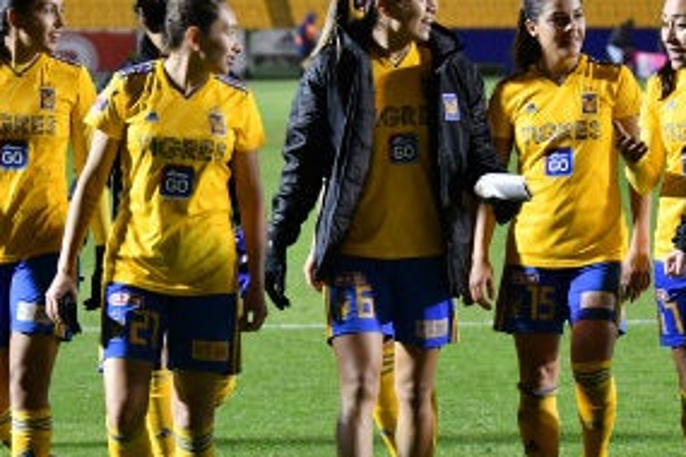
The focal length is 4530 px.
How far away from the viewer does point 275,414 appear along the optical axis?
21.9 metres

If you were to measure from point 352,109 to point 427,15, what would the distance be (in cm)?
42

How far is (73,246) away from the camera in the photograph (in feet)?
47.0

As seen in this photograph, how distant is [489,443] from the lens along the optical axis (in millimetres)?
20245

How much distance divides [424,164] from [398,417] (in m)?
1.01

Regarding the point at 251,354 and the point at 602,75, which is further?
the point at 251,354

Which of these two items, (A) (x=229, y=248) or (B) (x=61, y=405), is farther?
(B) (x=61, y=405)

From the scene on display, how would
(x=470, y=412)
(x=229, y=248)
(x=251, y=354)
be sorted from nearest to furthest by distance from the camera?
(x=229, y=248) < (x=470, y=412) < (x=251, y=354)

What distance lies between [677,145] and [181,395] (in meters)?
2.93

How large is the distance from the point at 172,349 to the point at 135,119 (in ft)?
2.41

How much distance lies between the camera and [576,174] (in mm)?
16223

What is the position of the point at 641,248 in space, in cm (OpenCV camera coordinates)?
(108, 7, 1635)

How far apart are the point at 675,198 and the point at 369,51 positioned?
171 centimetres

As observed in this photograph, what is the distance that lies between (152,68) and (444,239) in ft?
4.54

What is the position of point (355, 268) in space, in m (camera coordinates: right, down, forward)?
(0.04, 0.13, 15.17)

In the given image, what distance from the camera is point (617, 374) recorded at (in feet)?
80.2

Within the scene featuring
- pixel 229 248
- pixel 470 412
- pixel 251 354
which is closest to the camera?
pixel 229 248

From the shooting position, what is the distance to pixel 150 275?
14181mm

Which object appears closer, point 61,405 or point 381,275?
point 381,275

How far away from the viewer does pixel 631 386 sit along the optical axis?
929 inches

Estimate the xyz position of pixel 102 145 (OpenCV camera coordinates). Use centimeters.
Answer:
(-76, -26, 1420)

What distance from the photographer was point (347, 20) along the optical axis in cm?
1525

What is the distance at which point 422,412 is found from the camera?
1524 centimetres
